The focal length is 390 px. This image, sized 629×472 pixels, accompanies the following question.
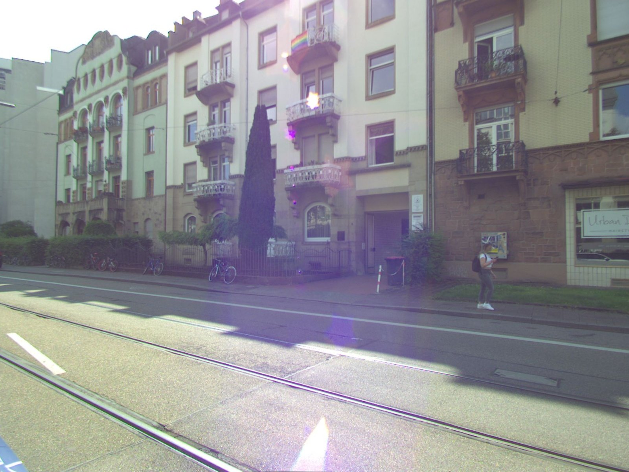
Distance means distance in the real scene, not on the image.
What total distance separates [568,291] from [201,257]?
20.6m

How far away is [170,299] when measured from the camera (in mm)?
11309

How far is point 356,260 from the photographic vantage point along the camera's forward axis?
63.9 ft

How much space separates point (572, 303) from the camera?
9970 millimetres

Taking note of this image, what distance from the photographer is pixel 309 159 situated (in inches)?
841

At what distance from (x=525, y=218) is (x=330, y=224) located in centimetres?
875

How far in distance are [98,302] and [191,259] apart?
16.8m

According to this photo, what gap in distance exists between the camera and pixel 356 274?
766 inches

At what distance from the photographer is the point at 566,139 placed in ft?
49.0

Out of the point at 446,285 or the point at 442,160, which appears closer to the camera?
the point at 446,285

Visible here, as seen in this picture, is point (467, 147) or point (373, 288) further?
point (467, 147)

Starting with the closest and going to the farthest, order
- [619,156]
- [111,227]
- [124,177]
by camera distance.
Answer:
[619,156]
[111,227]
[124,177]

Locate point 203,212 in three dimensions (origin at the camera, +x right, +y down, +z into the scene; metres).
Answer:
(-7.37, -1.50, 25.59)

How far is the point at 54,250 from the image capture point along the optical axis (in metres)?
26.2

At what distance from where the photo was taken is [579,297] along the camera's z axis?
34.2 ft

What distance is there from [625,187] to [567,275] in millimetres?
3407

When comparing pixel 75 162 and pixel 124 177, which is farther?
pixel 75 162

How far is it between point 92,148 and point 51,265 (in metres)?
14.3

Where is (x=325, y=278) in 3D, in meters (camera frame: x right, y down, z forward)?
(0.46, 1.82, 17.33)

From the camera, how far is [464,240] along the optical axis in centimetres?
1687

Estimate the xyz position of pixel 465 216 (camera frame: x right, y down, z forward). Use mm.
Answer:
(6307, -816, 16873)

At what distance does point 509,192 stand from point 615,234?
3617mm

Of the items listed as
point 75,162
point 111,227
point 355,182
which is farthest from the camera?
point 75,162
